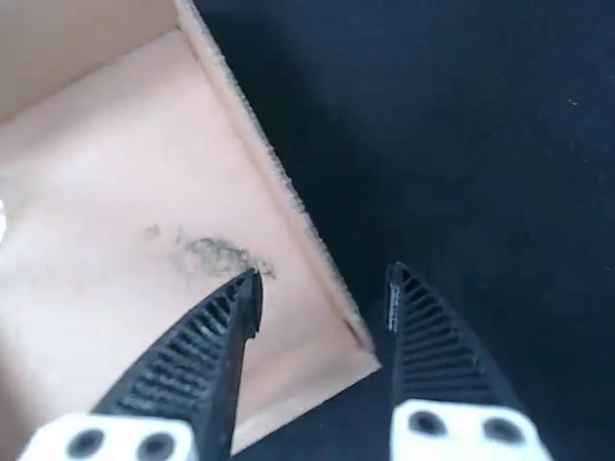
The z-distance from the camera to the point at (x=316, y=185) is 17.1 centimetres.
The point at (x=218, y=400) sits 9.2 centimetres from the camera.
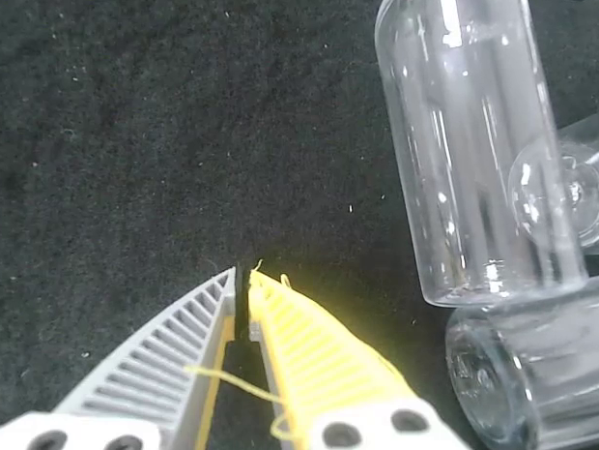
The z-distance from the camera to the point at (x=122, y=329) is 13.6 centimetres.
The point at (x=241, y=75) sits 14.7 centimetres from the camera.
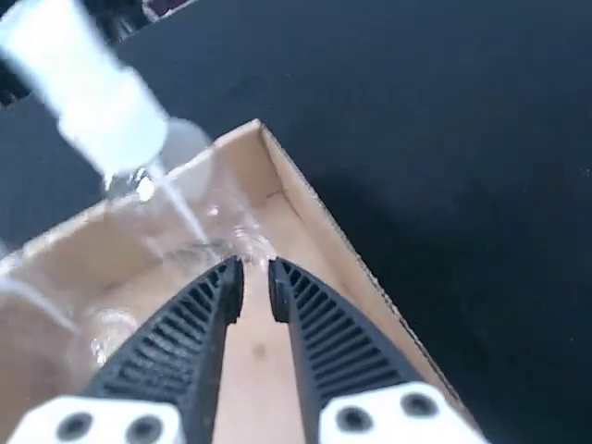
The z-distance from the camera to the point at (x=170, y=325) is 10.3 centimetres.
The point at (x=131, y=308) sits 21.1 centimetres from the camera.
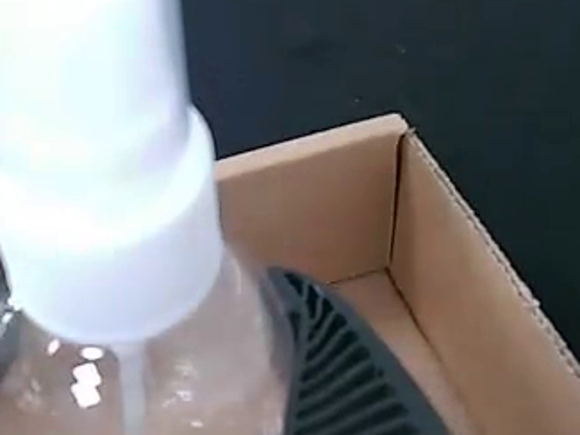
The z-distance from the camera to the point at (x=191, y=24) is 27.2 centimetres.
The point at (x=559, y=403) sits 14.7 centimetres from the camera.
